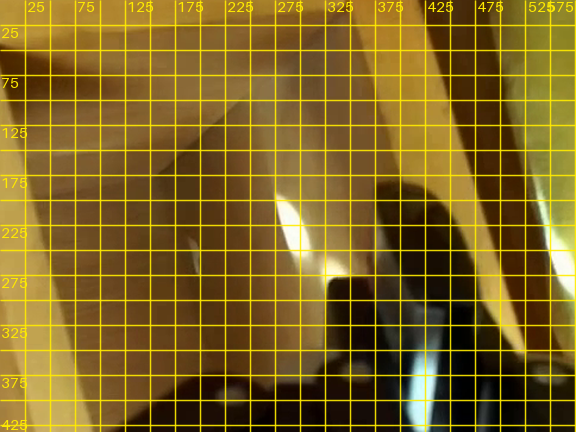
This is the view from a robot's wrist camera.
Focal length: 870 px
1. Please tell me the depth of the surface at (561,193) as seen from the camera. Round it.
23 centimetres
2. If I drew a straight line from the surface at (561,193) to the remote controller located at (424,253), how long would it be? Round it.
10 centimetres
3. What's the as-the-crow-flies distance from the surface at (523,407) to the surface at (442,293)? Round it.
2 centimetres
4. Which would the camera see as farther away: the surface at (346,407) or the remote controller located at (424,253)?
The remote controller located at (424,253)
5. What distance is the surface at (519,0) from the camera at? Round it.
25 centimetres
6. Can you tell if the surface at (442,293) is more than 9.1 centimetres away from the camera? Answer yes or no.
Yes
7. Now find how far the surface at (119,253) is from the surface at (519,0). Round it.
15 centimetres
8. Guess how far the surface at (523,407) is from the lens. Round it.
12 centimetres
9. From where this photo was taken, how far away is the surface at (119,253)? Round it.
30 centimetres
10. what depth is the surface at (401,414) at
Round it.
11 centimetres
